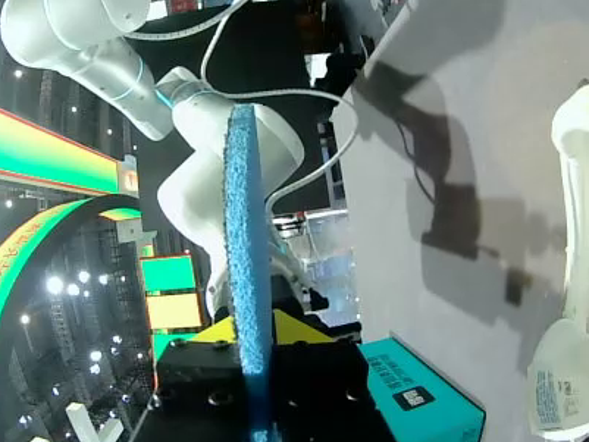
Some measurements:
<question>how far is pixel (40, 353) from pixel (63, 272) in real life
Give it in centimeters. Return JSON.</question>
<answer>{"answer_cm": 150.3}</answer>
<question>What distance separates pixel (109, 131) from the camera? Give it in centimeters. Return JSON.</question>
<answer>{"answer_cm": 568.8}</answer>
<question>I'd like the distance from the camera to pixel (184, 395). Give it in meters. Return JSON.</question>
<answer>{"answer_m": 0.069}</answer>
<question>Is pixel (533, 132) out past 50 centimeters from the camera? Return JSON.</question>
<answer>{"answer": false}</answer>
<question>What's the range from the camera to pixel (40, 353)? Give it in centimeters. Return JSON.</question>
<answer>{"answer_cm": 322.5}</answer>
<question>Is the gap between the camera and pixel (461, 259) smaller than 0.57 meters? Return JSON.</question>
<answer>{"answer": true}</answer>
